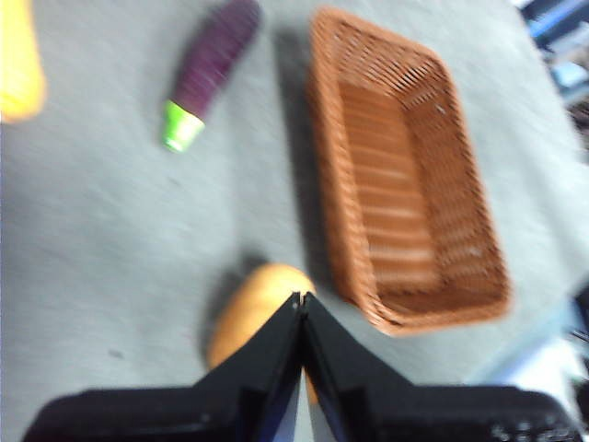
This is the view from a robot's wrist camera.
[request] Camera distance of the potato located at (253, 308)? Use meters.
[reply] 0.259m
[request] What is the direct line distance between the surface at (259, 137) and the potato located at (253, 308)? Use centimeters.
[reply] 17.0cm
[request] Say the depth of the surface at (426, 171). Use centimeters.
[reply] 46.0cm
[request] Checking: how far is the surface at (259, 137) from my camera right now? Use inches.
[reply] 14.6in
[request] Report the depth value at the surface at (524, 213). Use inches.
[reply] 23.4in
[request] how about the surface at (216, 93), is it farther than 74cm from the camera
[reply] no
